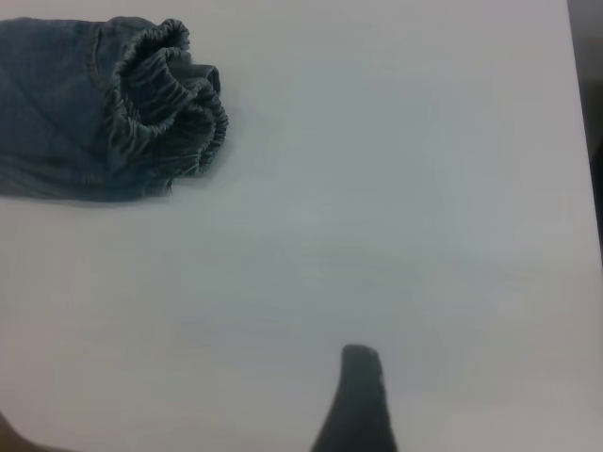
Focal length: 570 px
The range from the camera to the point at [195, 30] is 61.3 centimetres.
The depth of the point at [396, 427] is 39.8 centimetres.
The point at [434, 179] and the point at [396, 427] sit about 21.9 centimetres from each other.
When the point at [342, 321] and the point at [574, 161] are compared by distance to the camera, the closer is the point at [342, 321].
